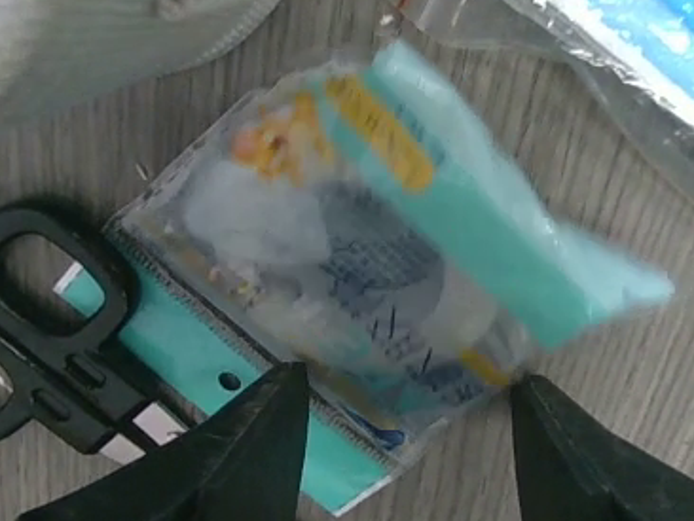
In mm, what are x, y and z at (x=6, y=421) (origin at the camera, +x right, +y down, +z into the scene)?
(-74, 35, 167)

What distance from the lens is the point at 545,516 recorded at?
107 millimetres

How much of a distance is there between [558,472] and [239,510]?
42mm

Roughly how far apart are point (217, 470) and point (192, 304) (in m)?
0.061

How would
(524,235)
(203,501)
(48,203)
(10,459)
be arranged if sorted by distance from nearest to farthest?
(203,501) → (524,235) → (48,203) → (10,459)

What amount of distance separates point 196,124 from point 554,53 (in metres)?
0.064

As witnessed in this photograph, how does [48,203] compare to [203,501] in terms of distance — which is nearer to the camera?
[203,501]

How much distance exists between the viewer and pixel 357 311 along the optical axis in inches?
5.13

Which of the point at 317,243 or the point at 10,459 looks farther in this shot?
the point at 10,459

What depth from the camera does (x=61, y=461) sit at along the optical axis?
0.175 m

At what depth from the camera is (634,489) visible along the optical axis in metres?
0.082

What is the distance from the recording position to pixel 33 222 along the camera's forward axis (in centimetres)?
14.7

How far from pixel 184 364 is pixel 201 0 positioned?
9.6cm

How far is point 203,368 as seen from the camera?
15.5 centimetres

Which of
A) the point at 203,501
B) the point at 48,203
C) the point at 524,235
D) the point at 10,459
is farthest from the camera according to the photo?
the point at 10,459

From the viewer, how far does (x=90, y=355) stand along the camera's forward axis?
15.8 centimetres

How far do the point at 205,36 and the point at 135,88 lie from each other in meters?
0.047

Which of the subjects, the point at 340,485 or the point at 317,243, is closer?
the point at 317,243

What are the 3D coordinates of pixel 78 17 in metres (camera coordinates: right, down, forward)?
(-0.019, -0.017, 0.055)

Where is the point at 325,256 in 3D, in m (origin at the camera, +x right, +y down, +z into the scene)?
(-0.003, -0.001, 0.128)

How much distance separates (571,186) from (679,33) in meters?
0.032

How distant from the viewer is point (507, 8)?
0.395 feet

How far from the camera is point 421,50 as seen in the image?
0.127 metres
